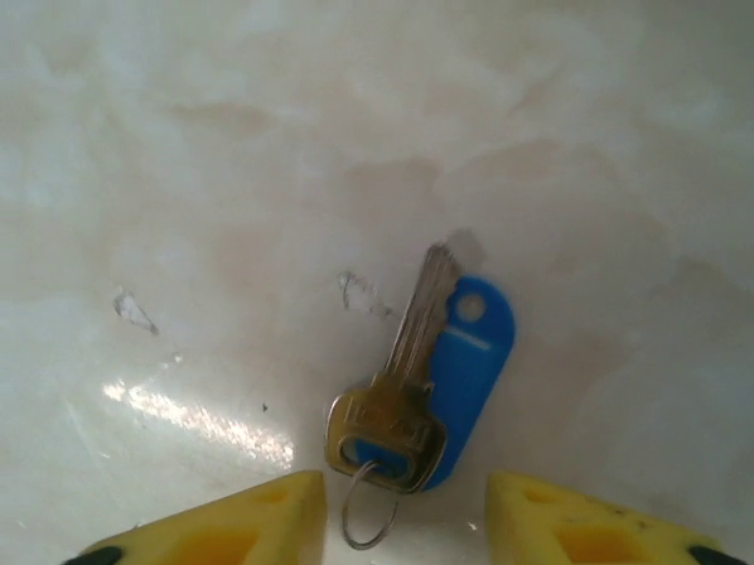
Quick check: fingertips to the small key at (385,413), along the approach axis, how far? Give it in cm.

1.5 cm

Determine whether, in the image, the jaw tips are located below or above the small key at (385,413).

below

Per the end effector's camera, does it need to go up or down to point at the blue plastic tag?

up

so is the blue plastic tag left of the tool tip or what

no

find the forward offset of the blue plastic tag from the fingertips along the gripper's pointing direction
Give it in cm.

2.0 cm

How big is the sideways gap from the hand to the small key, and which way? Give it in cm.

left by 0.4 cm

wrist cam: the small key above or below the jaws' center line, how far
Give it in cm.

up by 0.8 cm

